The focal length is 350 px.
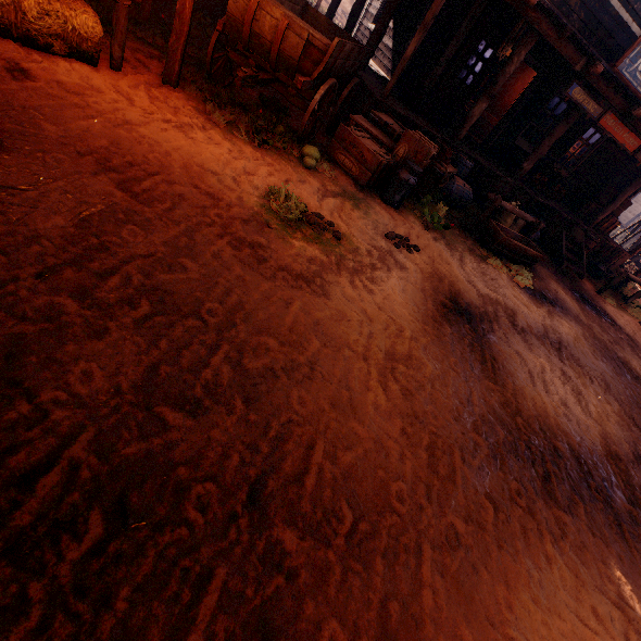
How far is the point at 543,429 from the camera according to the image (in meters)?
4.08

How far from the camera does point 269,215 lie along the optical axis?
4.15m

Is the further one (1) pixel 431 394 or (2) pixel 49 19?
(2) pixel 49 19

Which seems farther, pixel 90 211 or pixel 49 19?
pixel 49 19

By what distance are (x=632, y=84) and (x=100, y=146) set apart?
11.3 m

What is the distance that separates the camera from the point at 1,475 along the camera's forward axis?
5.15ft

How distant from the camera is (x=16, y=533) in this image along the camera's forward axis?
1.47 m

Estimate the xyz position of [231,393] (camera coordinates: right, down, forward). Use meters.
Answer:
(-0.61, 0.51, 2.41)

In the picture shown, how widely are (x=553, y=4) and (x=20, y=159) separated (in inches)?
421

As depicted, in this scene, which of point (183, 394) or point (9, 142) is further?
point (9, 142)

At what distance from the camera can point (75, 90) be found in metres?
3.89

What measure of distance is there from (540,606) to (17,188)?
16.2 ft

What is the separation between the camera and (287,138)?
5.69 m

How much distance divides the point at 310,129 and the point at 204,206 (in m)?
3.35

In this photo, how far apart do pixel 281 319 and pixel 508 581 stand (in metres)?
2.63

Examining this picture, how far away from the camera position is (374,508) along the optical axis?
2358 millimetres

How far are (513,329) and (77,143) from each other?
6.13m

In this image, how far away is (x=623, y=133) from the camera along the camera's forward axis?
9.15m

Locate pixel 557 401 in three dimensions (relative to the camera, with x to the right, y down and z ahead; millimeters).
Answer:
(3224, 1101, 4722)

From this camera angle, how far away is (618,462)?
444 centimetres

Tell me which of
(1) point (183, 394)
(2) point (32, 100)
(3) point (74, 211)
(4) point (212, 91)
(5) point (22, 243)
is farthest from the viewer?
(4) point (212, 91)

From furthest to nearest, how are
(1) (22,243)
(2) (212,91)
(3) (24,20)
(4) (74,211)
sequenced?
(2) (212,91)
(3) (24,20)
(4) (74,211)
(1) (22,243)

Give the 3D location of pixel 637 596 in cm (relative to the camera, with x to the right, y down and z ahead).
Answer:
(278, 243, 304)
